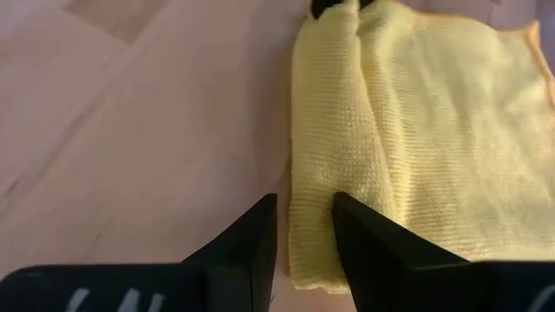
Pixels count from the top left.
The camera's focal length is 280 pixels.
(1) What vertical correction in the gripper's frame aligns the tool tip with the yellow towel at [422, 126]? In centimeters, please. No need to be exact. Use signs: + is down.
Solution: -2
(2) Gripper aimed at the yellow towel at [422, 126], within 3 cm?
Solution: no
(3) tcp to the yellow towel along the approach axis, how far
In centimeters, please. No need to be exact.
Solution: 4
